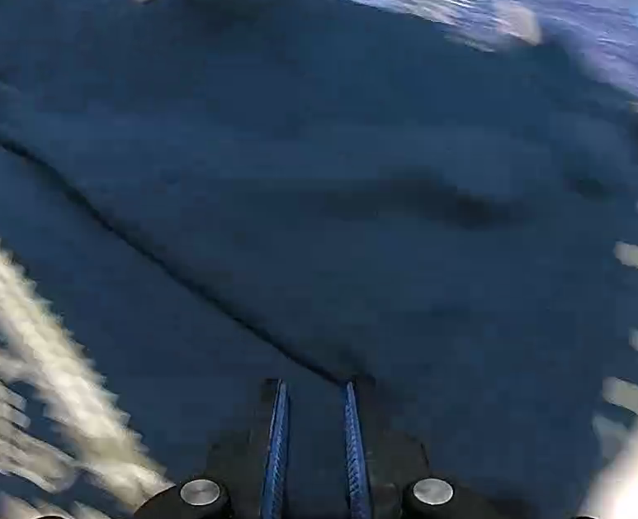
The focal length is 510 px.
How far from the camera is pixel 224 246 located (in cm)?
15.7

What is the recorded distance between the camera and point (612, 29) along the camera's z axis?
281mm

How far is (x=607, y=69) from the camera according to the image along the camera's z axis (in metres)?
0.248

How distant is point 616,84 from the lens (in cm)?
24.2

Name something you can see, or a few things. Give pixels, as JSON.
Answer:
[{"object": "navy garment", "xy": [313, 166]}]
